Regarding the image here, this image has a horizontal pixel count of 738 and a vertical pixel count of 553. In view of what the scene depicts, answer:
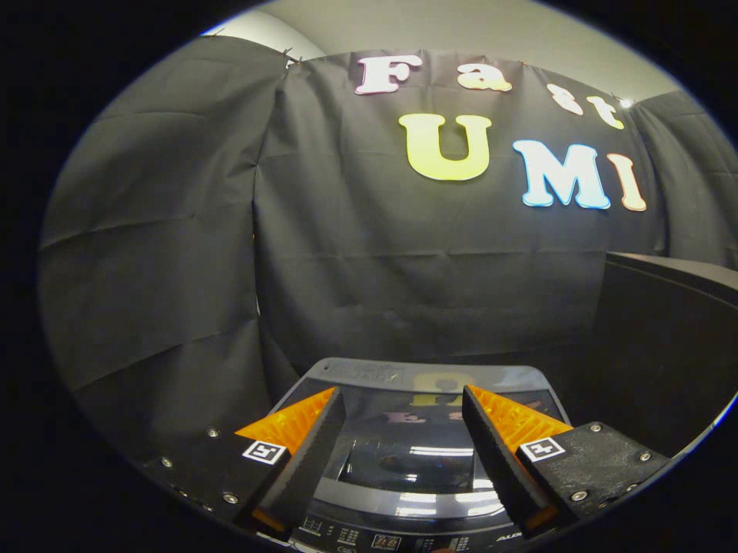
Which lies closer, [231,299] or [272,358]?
[231,299]

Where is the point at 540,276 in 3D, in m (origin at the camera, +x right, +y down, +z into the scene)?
(0.563, -0.004, 0.693)

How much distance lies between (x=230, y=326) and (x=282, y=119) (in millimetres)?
810

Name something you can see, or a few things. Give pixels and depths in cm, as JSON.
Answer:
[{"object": "black cloth wall", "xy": [409, 261], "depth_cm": 76.8}]

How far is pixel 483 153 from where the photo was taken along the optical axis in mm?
698

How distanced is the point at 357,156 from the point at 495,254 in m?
0.580

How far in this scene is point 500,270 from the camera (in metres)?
0.726

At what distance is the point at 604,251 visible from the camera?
60.0 cm

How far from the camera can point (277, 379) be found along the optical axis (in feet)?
2.509

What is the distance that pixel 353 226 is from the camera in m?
0.766

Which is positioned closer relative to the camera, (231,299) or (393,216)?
(231,299)

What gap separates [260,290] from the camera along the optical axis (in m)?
0.757

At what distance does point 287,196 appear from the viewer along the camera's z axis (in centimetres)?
72.4

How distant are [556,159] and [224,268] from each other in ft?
3.799

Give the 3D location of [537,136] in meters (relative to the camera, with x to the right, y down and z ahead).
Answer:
(0.587, -0.615, 0.630)

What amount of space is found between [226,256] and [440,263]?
0.638 metres

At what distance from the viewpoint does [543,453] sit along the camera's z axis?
0.161ft

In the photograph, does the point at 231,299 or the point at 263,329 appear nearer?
the point at 231,299
